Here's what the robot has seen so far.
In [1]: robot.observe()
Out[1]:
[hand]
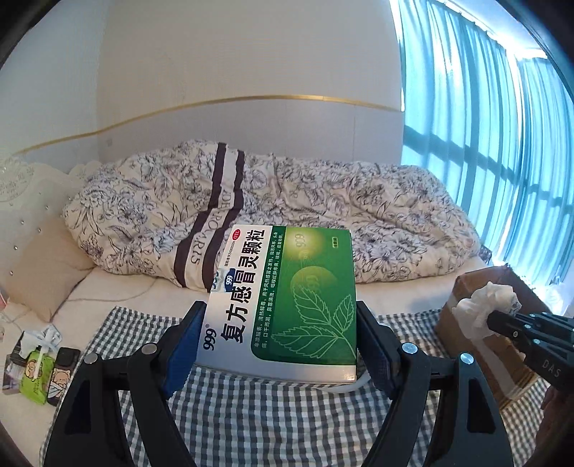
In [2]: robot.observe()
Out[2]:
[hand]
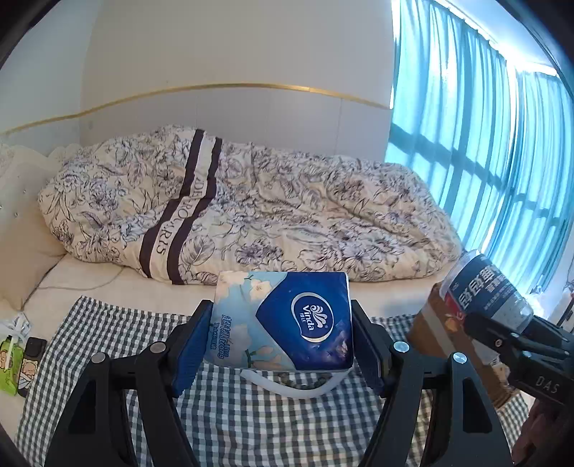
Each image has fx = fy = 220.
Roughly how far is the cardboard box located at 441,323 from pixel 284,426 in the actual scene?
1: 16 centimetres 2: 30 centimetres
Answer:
2
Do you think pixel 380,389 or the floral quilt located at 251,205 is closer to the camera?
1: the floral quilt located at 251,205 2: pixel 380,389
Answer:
2
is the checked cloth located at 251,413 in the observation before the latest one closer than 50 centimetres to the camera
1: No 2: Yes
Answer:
2
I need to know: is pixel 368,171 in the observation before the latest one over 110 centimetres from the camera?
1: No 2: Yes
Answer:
1
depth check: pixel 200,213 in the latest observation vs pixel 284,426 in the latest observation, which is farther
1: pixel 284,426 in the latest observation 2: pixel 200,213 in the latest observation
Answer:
2
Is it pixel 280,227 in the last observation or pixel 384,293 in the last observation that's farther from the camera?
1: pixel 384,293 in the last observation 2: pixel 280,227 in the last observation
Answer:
2
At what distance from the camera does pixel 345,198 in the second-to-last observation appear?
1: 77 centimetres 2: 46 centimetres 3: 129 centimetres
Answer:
1
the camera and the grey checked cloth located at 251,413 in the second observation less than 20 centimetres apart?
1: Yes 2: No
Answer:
2
